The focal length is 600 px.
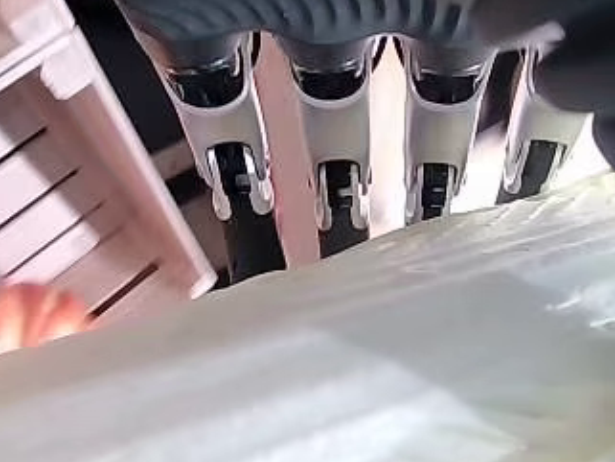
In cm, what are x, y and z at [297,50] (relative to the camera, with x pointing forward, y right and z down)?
(14.0, -0.1, -3.7)

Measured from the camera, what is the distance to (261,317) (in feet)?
0.360

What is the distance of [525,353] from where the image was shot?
0.100 meters

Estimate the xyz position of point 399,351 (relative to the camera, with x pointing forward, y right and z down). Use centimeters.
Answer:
(10.0, 1.6, 2.1)

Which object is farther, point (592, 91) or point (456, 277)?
point (456, 277)

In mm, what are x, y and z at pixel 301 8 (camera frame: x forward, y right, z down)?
(83, 0, -27)

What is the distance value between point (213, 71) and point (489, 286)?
7.1 centimetres

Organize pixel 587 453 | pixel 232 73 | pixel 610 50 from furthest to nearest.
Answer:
pixel 232 73
pixel 587 453
pixel 610 50

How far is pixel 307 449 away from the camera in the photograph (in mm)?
96

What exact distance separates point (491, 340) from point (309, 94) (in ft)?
0.250

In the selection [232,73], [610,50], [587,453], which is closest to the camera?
[610,50]

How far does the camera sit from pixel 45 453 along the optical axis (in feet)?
0.326

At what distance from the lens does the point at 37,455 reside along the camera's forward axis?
9.9 cm

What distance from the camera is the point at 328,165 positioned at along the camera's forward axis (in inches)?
6.36

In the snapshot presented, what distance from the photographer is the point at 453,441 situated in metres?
0.096

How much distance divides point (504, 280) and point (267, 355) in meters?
0.046

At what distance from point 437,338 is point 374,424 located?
0.74 inches

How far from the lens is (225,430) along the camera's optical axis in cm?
9.7

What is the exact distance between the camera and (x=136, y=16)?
0.100 m

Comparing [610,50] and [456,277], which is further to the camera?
[456,277]

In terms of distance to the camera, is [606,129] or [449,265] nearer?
[606,129]

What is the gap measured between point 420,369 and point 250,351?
3.0 centimetres
